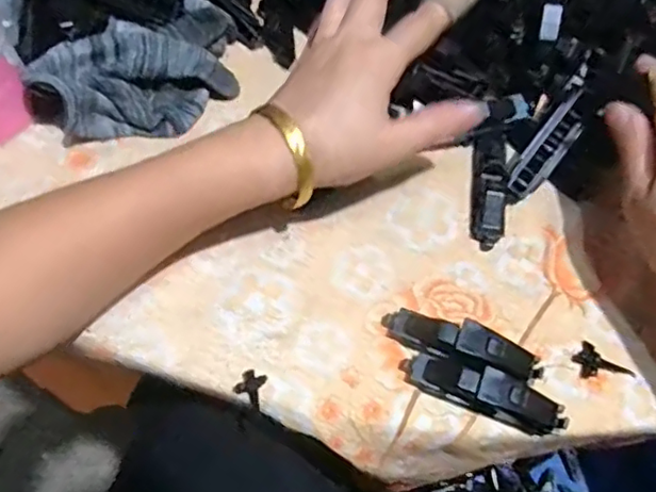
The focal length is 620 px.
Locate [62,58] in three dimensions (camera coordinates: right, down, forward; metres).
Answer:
(-0.159, -0.113, 0.367)

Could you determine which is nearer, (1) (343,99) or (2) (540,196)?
(1) (343,99)

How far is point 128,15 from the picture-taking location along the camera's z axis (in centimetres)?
42.2

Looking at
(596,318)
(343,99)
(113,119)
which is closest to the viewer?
(343,99)

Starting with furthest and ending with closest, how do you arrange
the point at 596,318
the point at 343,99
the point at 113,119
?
the point at 113,119, the point at 596,318, the point at 343,99

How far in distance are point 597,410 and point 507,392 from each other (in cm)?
5.5

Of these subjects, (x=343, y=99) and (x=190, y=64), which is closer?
(x=343, y=99)

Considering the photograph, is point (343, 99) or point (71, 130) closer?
point (343, 99)

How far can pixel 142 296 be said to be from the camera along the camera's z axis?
34.4 cm

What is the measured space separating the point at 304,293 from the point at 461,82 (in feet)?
0.514

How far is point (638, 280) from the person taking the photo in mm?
360

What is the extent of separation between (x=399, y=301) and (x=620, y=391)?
123 mm

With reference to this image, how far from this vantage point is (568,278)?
357 millimetres

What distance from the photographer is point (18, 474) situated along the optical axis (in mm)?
1034

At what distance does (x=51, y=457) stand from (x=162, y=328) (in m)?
0.871

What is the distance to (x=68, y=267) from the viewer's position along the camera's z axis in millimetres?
295

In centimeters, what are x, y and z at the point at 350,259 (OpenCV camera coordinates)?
(1.3, 0.8, 36.0)

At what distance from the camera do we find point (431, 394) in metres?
0.327

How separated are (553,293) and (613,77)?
15.0 centimetres

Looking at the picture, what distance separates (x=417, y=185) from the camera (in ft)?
1.261

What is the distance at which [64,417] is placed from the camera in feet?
3.536

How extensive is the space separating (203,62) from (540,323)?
25.8cm

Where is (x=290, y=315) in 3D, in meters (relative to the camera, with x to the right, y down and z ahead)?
(-0.021, 0.039, 0.342)
